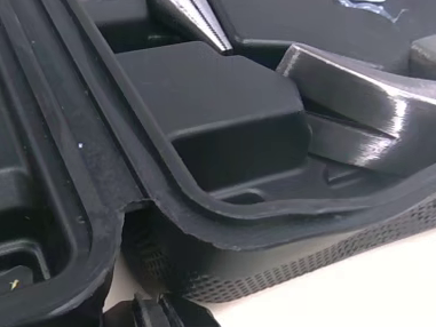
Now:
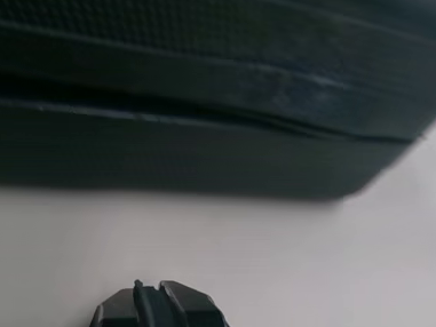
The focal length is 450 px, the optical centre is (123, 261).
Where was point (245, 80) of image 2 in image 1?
moved
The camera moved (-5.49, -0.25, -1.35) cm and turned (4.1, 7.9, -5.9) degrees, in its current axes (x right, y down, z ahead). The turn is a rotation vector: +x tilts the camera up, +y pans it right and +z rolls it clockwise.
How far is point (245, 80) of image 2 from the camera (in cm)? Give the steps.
In image 1: it moved, so can't triangulate
Estimated depth ≈ 8.7 cm
